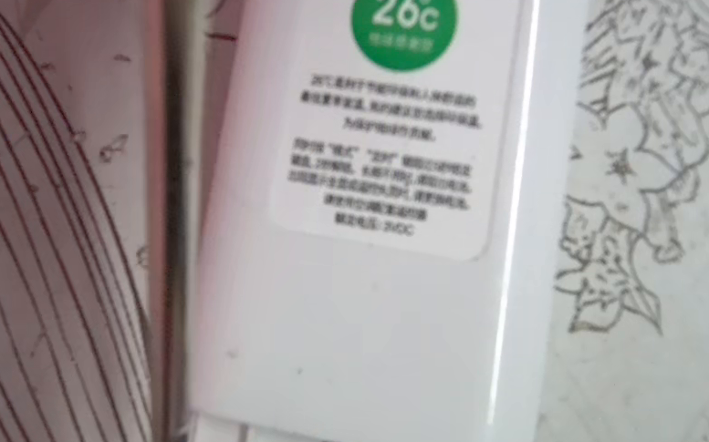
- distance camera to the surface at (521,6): 9.3 centimetres
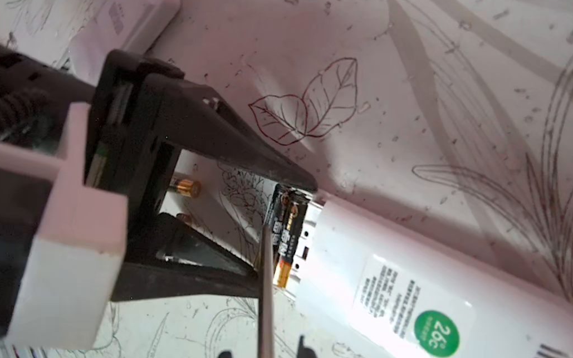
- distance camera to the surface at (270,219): 19.7 centimetres
